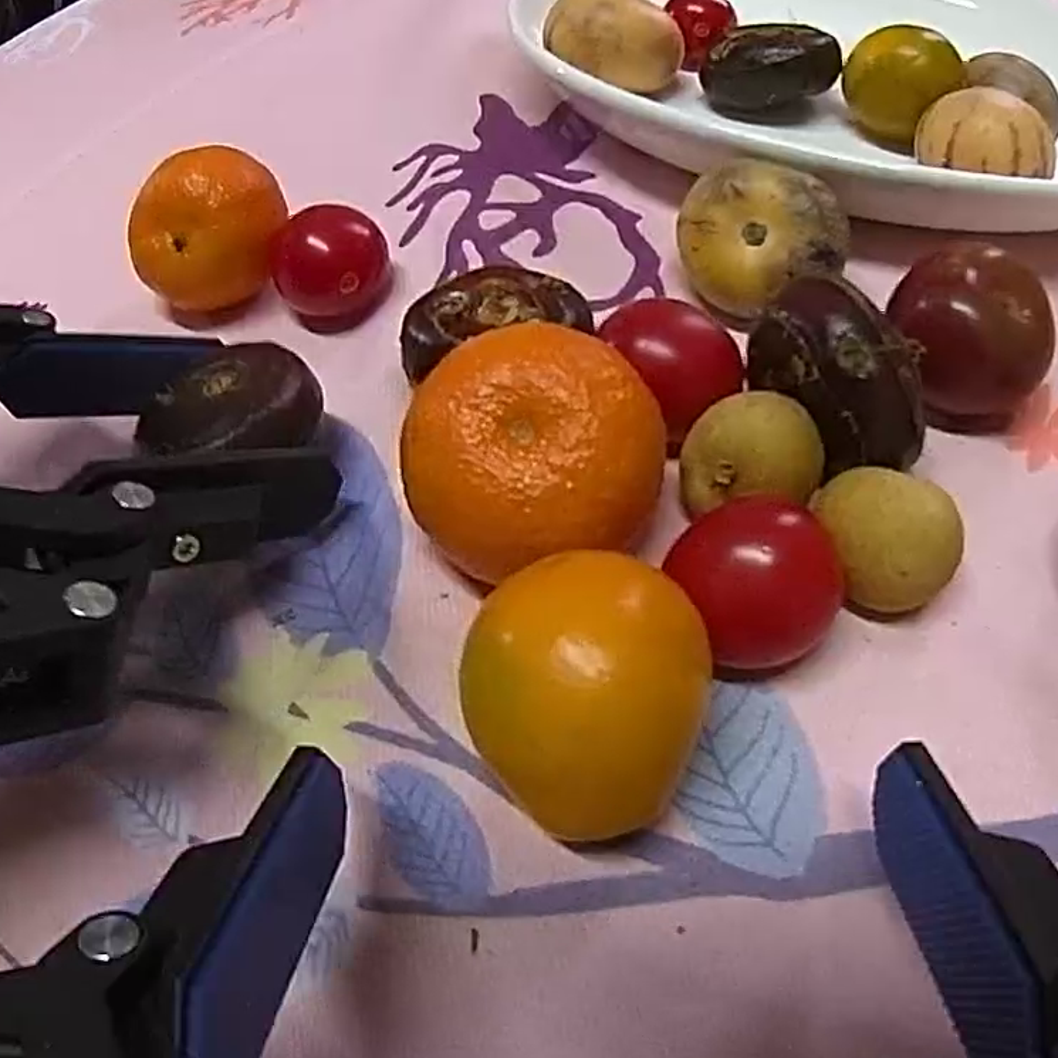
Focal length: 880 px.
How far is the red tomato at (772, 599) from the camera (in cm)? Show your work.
Actual size ≈ 2.8 cm
Edge pixels: (721, 507), (803, 655)
Size in pixels = √((803 − 721)² + (655 − 507)²) = 169 px
Distance = focal length × actual size / size in pixels = 880 × 2.8 / 169 = 14.6 cm
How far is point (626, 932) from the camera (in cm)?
12.4
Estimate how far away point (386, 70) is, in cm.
29.9
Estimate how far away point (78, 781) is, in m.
0.14
